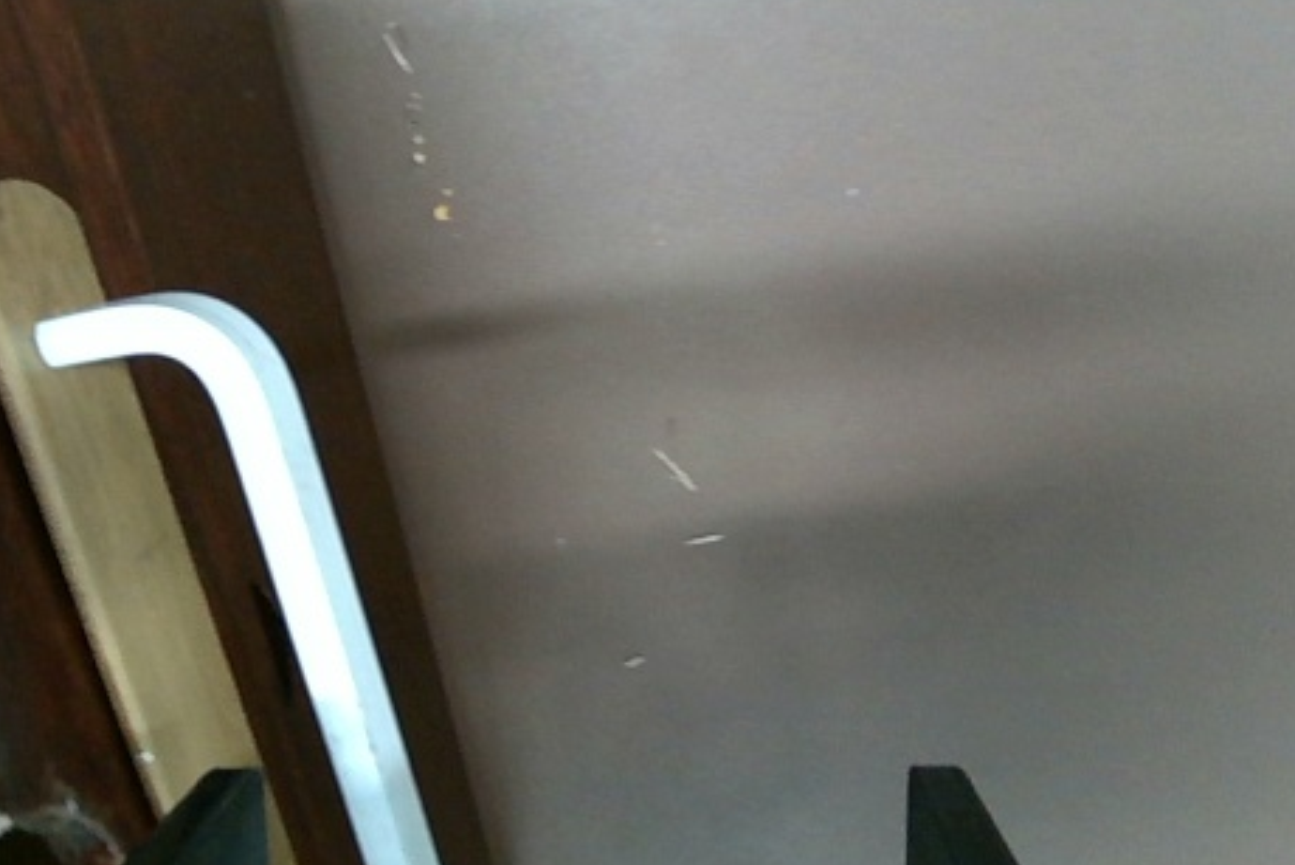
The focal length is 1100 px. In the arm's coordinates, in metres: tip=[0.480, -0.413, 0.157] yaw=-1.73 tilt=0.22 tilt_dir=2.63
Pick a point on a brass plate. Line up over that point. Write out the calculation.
Brass plate: at (85, 511)
Spot straight below the gripper: (663, 429)
Error right in the image: about -0.075 m
Error up in the image: about 0.043 m, after correcting for the viewing angle (in raw pixels, the point is below the landing spot)
Image right, in the arm's axes = (cos(yaw), sin(yaw)) = (cos(-1.73), sin(-1.73)) = (-0.159, -0.987)
Image up, in the arm's axes = (-sin(yaw), cos(yaw)) = (0.987, -0.159)
Move = error right * image right + error up * image up = -0.075 * (-0.159, -0.987) + 0.043 * (0.987, -0.159) = (0.054, 0.067) m
Target = tip + move = (0.480, -0.413) + (0.054, 0.067) = (0.534, -0.346) m
Distance to move = sqrt(0.054^2 + 0.067^2) = 0.086 m
Lined up already (within 0.02 m)? 0.086 >= 0.02, so no
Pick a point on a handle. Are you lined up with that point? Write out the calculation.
Handle: at (308, 598)
Spot straight below the gripper: (663, 429)
Error right in the image: about -0.045 m
Error up in the image: about 0.025 m, after correcting for the viewing angle (in raw pixels, the point is below the landing spot)
Image right, in the arm's axes = (cos(yaw), sin(yaw)) = (cos(-1.73), sin(-1.73)) = (-0.159, -0.987)
Image up, in the arm's axes = (-sin(yaw), cos(yaw)) = (0.987, -0.159)
Move = error right * image right + error up * image up = -0.045 * (-0.159, -0.987) + 0.025 * (0.987, -0.159) = (0.032, 0.040) m
Target = tip + move = (0.480, -0.413) + (0.032, 0.040) = (0.512, -0.373) m
Distance to move = sqrt(0.032^2 + 0.040^2) = 0.051 m
Lined up (within 0.02 m)? 0.051 >= 0.02, so no
